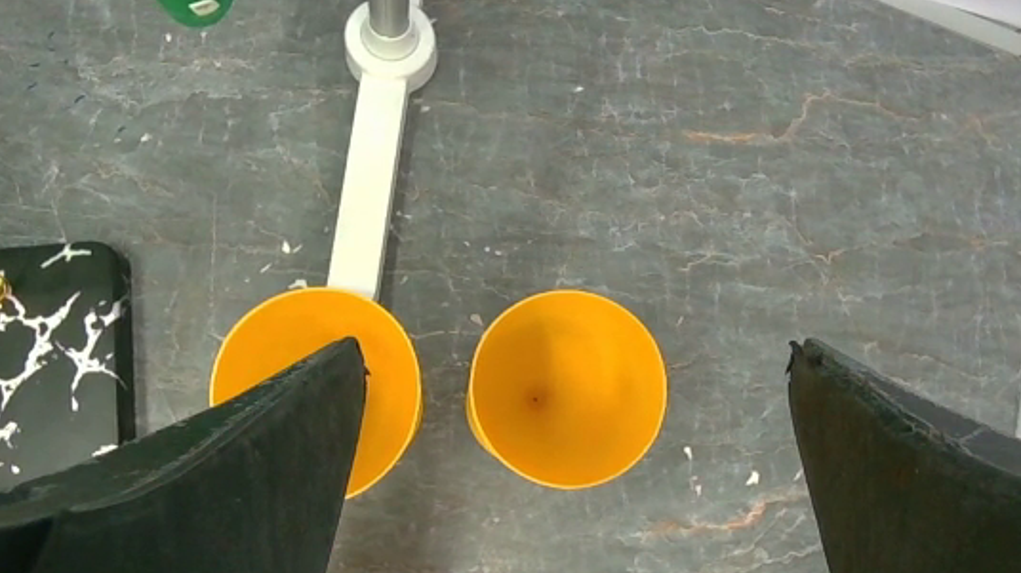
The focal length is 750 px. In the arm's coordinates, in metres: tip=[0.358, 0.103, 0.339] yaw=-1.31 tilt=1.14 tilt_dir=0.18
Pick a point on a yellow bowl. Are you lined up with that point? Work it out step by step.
Yellow bowl: at (568, 381)
Spot straight below the gripper: (500, 422)
Gap right in the picture ≈ 0.041 m
Gap up in the picture ≈ 0.026 m
Picture right, in the arm's axes = (cos(yaw), sin(yaw)) = (cos(-1.31), sin(-1.31)) = (0.258, -0.966)
Picture up, in the arm's axes = (-sin(yaw), cos(yaw)) = (0.966, 0.258)
Move = gap right × picture right + gap up × picture up = 0.041 × (0.258, -0.966) + 0.026 × (0.966, 0.258) = (0.036, -0.033) m
Goal = tip + move = (0.358, 0.103) + (0.036, -0.033) = (0.394, 0.070) m
Length of the move = √(0.036² + (-0.033)²) = 0.049 m
Lined up (within 0.02 m)? 0.049 ≥ 0.02, so no
